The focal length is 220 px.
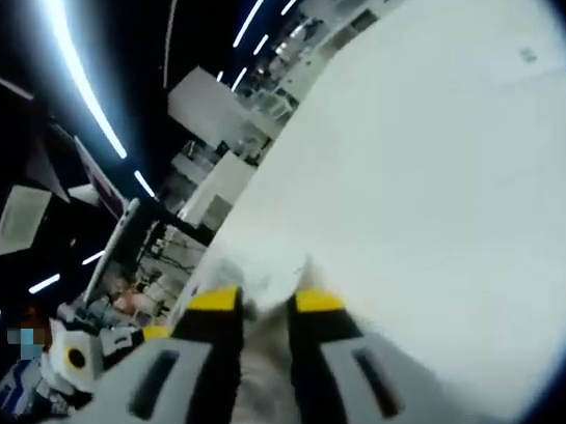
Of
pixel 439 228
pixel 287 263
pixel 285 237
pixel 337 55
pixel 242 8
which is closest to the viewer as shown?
pixel 439 228

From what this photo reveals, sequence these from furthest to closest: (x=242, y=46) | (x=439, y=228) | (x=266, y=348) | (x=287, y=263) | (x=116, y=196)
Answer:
(x=242, y=46), (x=116, y=196), (x=287, y=263), (x=266, y=348), (x=439, y=228)

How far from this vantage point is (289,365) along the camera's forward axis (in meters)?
0.101

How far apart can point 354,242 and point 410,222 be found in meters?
0.037

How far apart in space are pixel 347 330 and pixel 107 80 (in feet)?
11.308

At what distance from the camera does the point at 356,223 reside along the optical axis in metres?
0.134

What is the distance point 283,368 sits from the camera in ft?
0.337

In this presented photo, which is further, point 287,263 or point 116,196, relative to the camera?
point 116,196

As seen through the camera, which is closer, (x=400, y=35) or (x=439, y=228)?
(x=439, y=228)

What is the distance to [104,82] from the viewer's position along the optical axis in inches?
69.55

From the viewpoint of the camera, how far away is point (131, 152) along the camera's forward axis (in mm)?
3832

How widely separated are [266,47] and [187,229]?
219.38 inches

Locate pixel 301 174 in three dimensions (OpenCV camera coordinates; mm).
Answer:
(22, -43, 251)

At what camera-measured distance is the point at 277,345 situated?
11.9cm

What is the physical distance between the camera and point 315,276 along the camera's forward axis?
0.136m

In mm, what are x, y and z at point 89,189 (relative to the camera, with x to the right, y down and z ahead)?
(-1213, -116, 968)

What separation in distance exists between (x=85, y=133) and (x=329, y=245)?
147.63 inches

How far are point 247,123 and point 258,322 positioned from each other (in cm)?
390.0

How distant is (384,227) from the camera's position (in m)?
0.112

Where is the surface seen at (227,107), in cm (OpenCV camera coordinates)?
(-118.2, -229.0, 426.1)

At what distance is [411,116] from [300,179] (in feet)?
0.460

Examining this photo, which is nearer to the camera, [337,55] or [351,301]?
[351,301]

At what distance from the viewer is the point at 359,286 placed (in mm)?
104
